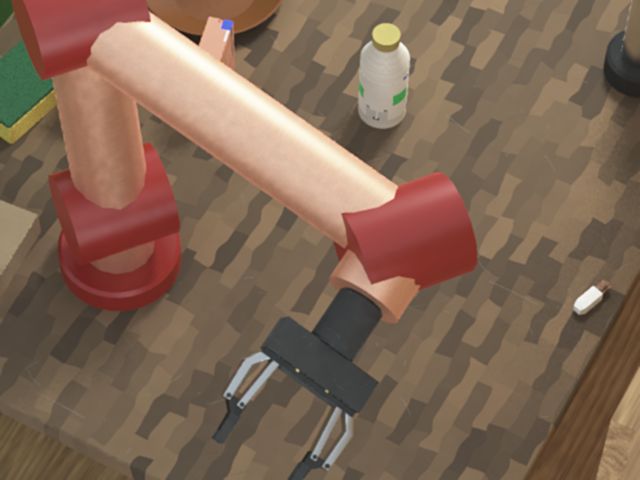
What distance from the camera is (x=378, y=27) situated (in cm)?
240.8

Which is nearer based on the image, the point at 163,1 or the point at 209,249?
the point at 209,249

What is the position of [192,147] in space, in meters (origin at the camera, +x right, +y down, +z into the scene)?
(-0.142, -0.103, 2.484)

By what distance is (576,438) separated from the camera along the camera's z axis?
3.17 m

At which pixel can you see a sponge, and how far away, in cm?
[22, 94], 247.6 cm

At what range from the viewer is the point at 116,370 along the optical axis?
232.7cm

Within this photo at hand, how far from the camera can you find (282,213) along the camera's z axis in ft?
8.00

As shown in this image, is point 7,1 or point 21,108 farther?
point 7,1

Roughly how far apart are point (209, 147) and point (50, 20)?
0.19 meters

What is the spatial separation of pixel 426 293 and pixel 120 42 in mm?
497

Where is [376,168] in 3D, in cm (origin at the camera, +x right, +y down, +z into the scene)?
(6.3, -7.9, 247.2)

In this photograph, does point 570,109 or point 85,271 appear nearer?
point 85,271

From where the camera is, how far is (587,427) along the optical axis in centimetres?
318.5

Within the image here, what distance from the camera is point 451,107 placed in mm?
2519

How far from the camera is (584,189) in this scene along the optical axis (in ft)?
8.07

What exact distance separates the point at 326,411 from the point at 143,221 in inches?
10.72

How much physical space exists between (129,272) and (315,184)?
1.176 ft

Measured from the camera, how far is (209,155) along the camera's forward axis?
8.132 ft
